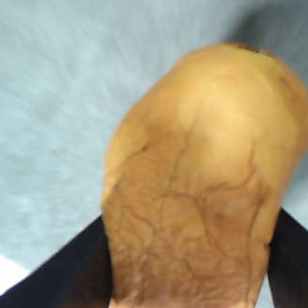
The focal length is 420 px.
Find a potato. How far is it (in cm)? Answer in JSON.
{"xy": [204, 196], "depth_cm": 9.8}
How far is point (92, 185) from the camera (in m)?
0.20
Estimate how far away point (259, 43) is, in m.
0.16
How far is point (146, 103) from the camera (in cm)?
10.9
